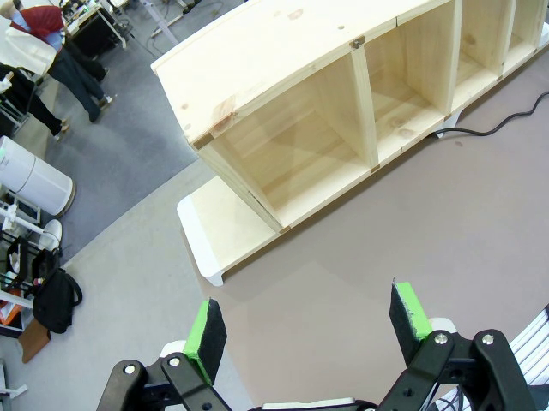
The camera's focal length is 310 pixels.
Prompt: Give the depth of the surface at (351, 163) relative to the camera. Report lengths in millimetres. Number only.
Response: 562

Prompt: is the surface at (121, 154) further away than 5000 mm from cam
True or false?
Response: False.

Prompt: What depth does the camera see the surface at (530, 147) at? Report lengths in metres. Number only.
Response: 0.569

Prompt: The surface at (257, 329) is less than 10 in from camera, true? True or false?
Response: False.

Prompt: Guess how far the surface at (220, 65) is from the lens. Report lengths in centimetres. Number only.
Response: 37.8

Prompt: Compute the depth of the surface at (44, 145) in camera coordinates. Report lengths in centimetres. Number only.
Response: 235.3

